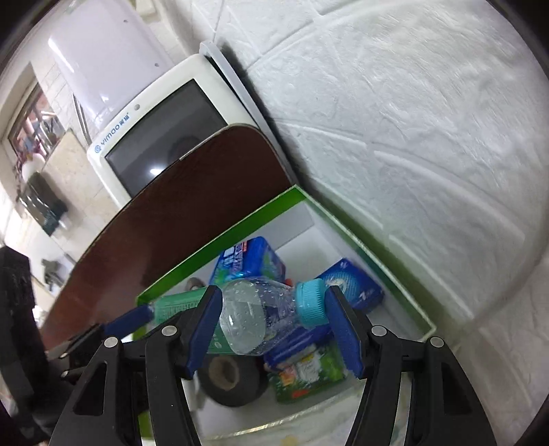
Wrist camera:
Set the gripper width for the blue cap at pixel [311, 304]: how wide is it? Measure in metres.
0.016 m
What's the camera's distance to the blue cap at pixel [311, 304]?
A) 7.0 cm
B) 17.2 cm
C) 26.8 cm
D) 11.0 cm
D
